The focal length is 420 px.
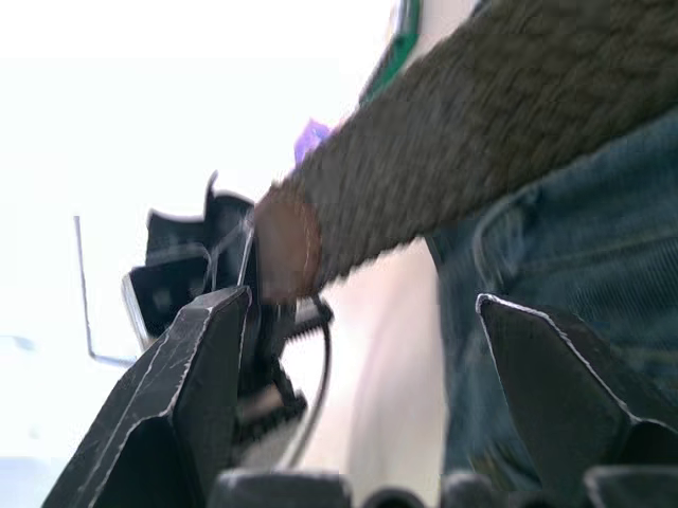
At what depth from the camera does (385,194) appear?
111mm

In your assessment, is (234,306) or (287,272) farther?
(287,272)

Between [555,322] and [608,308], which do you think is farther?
[608,308]

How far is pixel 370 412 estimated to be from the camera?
29.5cm

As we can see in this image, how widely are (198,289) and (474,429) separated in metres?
0.15

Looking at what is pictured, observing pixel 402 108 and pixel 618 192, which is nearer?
pixel 402 108

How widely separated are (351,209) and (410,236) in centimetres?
1.8

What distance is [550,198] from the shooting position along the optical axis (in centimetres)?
18.0

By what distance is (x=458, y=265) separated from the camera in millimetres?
240

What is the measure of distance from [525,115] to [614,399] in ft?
0.20

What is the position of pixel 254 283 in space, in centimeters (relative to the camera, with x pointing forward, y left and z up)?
(14.7, 3.1, -1.1)

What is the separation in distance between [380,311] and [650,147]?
0.22 meters

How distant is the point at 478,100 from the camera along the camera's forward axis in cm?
9.3

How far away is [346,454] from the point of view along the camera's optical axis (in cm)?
30.5

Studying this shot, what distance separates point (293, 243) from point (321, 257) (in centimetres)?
1.1

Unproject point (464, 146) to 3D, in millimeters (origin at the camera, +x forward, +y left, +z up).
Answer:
(98, -29, 25)

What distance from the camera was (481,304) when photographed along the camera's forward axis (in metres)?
0.11

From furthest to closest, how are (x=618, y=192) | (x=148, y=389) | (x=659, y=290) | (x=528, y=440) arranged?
(x=618, y=192)
(x=659, y=290)
(x=528, y=440)
(x=148, y=389)

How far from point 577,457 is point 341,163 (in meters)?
0.08

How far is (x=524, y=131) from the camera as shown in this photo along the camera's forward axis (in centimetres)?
9.2

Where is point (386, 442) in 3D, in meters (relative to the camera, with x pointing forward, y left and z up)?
(0.263, -0.029, -0.121)

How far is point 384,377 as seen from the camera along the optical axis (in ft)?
0.96

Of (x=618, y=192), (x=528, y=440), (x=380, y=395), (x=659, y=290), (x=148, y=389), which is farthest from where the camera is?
(x=380, y=395)
